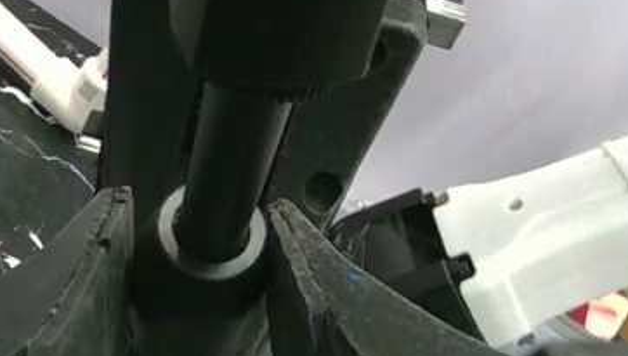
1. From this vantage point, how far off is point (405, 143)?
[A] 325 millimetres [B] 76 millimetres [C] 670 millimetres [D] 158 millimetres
C
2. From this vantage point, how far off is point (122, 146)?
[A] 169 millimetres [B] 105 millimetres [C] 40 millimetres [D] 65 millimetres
A
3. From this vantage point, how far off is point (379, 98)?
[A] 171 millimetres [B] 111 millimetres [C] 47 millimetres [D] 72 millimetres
A
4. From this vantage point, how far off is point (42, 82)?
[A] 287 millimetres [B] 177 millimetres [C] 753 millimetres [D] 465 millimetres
D
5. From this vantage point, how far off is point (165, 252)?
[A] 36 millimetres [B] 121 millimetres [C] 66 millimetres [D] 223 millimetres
B
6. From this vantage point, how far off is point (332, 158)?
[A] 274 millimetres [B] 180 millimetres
B
